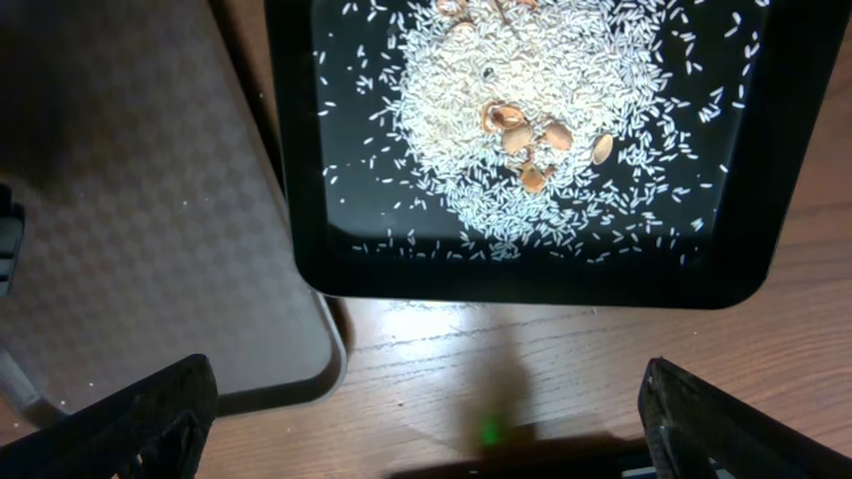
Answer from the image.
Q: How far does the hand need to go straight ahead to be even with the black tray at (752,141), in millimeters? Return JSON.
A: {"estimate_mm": 174}
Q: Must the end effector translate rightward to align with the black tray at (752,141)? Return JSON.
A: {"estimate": true}
